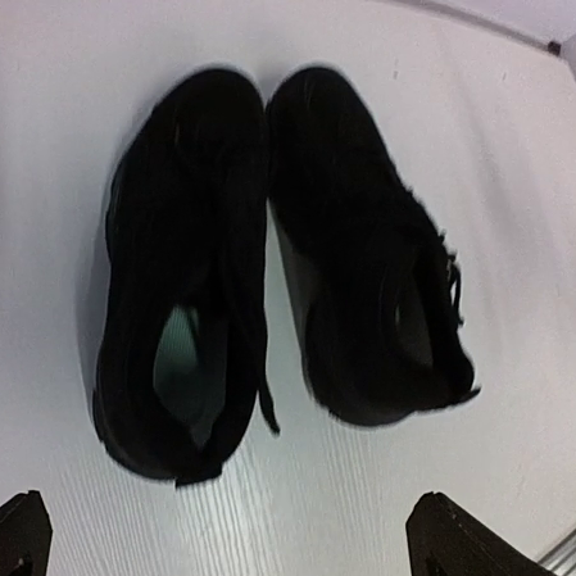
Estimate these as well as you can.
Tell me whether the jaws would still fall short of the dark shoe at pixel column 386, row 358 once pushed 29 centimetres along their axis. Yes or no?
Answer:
No.
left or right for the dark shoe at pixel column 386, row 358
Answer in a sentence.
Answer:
Compared with the jaws, the dark shoe at pixel column 386, row 358 is off to the right.
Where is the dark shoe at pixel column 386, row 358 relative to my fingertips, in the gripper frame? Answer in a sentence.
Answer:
Using the gripper's own axes, the move from the fingertips to the dark shoe at pixel column 386, row 358 is 8.8 centimetres right, 4.8 centimetres down and 14.3 centimetres forward.
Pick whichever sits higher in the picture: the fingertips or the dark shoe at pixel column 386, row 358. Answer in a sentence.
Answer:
The dark shoe at pixel column 386, row 358 is higher in the picture.
